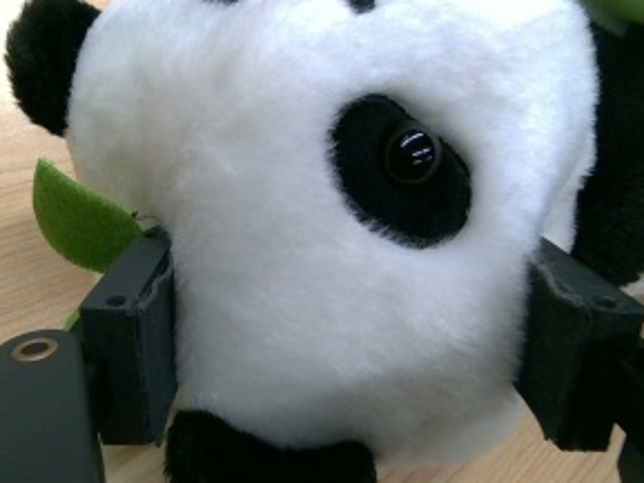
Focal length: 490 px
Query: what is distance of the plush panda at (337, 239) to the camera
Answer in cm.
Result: 9 cm
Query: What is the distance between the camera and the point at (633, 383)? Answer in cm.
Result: 7 cm
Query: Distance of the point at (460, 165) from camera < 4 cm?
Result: nope
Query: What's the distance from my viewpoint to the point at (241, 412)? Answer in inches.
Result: 3 in
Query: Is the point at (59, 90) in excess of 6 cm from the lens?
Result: yep
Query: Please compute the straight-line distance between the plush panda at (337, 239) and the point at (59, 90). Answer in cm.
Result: 8 cm
